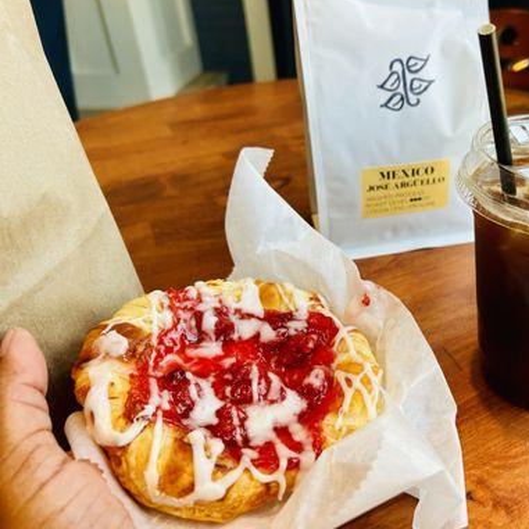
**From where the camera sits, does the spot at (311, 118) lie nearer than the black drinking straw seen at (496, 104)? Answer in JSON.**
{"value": false}

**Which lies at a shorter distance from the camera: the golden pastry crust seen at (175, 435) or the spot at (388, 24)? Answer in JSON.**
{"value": "golden pastry crust seen at (175, 435)"}

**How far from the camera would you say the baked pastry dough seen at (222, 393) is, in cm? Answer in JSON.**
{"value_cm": 34.0}

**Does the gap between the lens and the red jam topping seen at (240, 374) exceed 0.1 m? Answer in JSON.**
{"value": true}

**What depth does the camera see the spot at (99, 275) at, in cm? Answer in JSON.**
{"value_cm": 35.4}

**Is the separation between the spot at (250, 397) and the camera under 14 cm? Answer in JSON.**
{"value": false}

